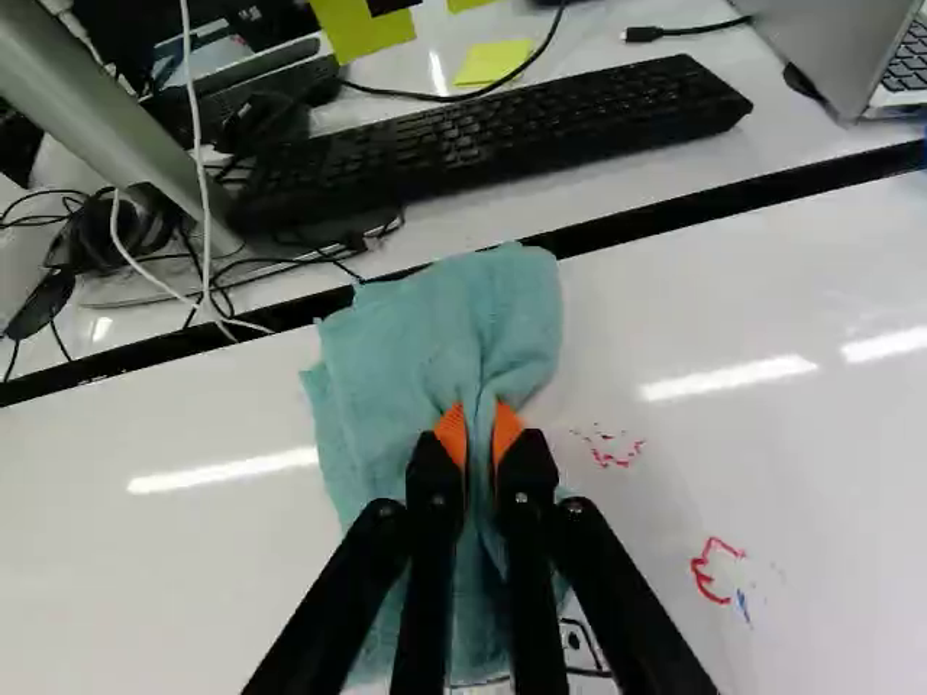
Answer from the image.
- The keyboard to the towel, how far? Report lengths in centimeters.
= 19.8
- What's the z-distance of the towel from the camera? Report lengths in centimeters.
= 21.2
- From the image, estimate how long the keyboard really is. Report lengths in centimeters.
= 43.7
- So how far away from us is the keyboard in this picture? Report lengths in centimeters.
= 28.6
